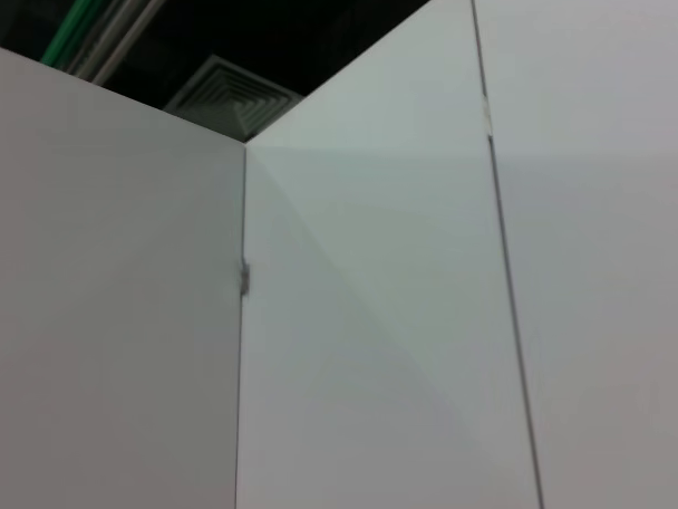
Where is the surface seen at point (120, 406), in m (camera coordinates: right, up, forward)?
(-0.231, -0.162, 0.723)

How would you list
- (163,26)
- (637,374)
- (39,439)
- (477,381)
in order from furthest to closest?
(163,26)
(39,439)
(477,381)
(637,374)

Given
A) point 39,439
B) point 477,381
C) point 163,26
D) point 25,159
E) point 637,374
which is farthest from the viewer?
point 163,26

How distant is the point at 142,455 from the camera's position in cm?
71.7

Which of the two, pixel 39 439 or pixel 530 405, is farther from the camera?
pixel 39 439

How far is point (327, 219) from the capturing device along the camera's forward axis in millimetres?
790

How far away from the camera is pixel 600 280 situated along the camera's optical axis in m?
0.503

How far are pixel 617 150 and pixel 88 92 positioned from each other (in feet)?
2.093

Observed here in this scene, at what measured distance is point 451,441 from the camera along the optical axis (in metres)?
0.568

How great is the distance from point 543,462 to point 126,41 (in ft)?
8.615

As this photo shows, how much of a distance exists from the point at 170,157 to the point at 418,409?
493mm

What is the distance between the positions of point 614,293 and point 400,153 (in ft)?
0.966

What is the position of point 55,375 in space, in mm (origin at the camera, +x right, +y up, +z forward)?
(-288, -123, 694)

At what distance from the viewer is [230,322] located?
0.854 m

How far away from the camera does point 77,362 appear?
71.4 centimetres

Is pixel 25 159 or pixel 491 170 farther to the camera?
pixel 25 159

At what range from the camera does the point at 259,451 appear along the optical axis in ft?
2.497

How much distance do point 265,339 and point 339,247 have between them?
0.154m

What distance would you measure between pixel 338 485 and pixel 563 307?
28.4 cm

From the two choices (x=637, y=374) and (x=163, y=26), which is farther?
(x=163, y=26)

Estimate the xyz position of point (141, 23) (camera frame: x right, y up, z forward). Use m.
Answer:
(-0.769, 0.895, 2.655)

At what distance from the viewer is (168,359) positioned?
2.560 ft

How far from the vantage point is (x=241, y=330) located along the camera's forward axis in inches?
33.83
